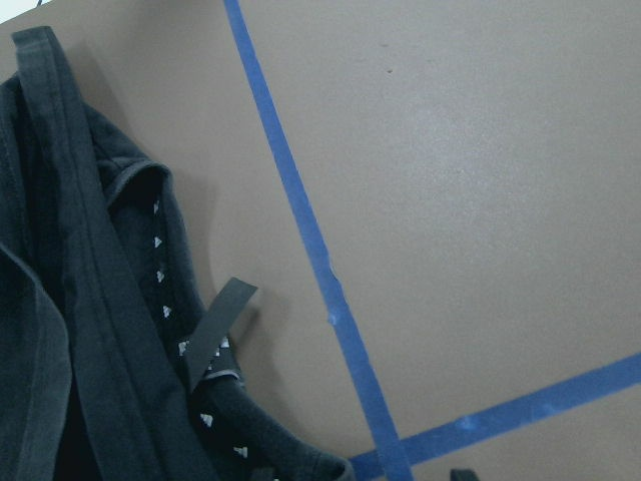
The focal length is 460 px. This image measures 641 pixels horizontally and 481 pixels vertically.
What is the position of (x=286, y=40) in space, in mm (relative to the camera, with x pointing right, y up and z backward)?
(-22, 127, -297)

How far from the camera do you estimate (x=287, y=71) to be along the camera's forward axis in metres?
0.285

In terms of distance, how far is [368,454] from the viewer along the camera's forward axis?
18.3 centimetres

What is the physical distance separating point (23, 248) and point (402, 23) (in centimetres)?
25.1

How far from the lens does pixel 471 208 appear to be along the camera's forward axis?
0.716 ft

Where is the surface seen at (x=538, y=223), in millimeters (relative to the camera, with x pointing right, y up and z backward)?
(97, 7, -208)

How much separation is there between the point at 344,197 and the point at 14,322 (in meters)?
0.181

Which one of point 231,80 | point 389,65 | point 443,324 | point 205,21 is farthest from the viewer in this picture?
point 205,21

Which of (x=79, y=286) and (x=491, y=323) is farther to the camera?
(x=79, y=286)

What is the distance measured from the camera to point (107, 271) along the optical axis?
0.749 ft

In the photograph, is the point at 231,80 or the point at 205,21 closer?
the point at 231,80

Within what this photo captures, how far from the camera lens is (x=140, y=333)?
211mm

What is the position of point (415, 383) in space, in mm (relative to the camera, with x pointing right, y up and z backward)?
(38, -59, -190)

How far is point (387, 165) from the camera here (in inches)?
9.42

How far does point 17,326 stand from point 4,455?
0.062m

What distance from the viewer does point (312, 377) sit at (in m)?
0.201

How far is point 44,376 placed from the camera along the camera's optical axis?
0.705 feet

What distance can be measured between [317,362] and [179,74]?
21.4cm

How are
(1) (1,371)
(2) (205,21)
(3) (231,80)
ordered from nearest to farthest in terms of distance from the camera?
1. (1) (1,371)
2. (3) (231,80)
3. (2) (205,21)

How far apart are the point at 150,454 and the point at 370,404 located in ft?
0.292

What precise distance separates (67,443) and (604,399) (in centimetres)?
21.8

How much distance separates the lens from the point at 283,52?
0.959ft

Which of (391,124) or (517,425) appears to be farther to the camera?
(391,124)
